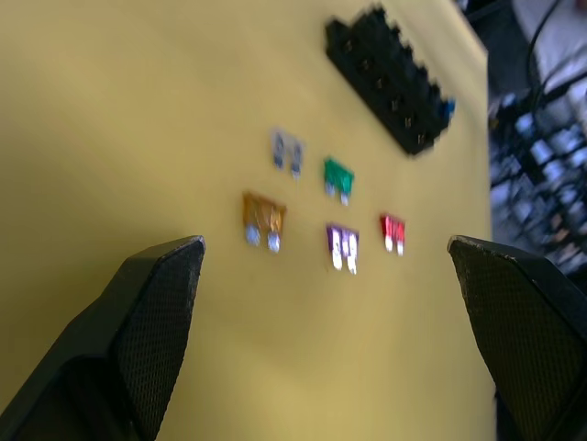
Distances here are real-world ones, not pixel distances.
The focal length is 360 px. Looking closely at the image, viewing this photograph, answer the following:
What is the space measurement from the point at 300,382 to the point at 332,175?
9.4 centimetres

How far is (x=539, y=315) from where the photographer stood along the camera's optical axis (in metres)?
0.063

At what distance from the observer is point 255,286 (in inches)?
4.85

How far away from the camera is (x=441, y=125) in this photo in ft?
0.752

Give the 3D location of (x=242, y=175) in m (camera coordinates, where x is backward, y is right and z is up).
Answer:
(-0.141, -0.019, 0.015)

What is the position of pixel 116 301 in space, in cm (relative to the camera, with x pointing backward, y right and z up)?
(-6.2, -3.0, -1.5)

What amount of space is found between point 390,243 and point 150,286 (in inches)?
5.59

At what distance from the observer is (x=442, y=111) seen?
0.760 ft

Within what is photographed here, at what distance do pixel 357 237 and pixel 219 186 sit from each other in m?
0.072

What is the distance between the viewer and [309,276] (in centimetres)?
14.2

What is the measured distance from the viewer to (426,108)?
0.225 meters

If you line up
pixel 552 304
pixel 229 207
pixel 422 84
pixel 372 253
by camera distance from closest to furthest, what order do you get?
pixel 552 304 → pixel 229 207 → pixel 372 253 → pixel 422 84

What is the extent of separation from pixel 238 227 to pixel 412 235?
0.115m

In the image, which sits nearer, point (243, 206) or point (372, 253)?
point (243, 206)

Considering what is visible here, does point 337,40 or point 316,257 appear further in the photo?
point 337,40

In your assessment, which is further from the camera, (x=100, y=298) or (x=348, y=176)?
(x=348, y=176)

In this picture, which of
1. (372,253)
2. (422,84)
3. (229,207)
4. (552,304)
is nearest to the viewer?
(552,304)

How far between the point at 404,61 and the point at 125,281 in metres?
0.210

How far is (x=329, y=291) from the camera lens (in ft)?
0.479

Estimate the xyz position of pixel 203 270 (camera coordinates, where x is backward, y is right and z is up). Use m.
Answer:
(-0.112, -0.027, -0.017)

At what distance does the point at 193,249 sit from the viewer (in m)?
0.091

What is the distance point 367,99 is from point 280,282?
0.145 m

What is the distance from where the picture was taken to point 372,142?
0.219 m
